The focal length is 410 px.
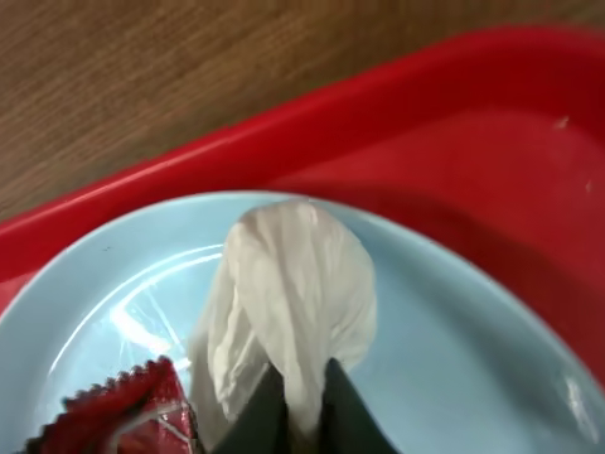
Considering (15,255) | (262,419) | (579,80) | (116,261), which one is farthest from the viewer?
(15,255)

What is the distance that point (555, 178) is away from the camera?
10.2cm

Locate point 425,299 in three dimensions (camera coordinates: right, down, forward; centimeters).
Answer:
(3.0, 1.8, 10.1)

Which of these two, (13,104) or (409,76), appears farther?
(13,104)

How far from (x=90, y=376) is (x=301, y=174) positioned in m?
0.090

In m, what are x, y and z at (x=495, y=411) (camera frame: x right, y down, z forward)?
(0.046, 0.044, 0.096)

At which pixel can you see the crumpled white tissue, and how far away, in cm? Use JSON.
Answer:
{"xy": [289, 296], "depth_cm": 8.9}

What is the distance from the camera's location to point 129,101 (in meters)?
0.142

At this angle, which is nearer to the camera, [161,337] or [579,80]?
[579,80]

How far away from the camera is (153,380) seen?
0.120 m

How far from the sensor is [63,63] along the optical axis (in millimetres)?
151

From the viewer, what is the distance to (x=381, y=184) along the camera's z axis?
0.113 metres

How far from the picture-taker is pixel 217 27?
13.4 centimetres

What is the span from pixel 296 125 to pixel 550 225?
6.9cm

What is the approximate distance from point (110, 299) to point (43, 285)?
0.018 m

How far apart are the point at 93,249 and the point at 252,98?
0.064m

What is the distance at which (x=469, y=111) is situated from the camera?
0.107 meters

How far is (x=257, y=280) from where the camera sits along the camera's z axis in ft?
0.299
